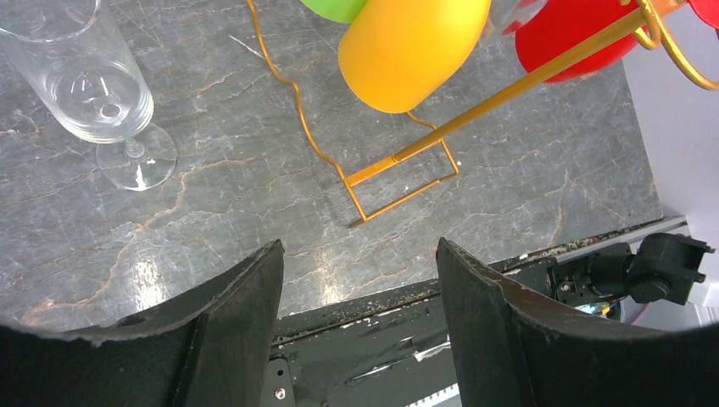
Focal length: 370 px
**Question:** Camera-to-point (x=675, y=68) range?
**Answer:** approx. 69.6 cm

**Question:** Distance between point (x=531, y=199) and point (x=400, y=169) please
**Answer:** approx. 23.4 cm

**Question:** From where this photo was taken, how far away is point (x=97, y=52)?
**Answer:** approx. 18.2 cm

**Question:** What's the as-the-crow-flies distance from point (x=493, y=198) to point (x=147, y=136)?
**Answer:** approx. 45.4 cm

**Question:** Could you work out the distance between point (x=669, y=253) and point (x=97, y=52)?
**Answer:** approx. 62.9 cm

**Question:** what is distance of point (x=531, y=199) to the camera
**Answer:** approx. 57.8 cm

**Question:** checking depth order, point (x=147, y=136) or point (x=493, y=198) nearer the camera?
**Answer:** point (x=147, y=136)

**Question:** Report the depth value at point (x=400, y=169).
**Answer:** approx. 49.3 cm

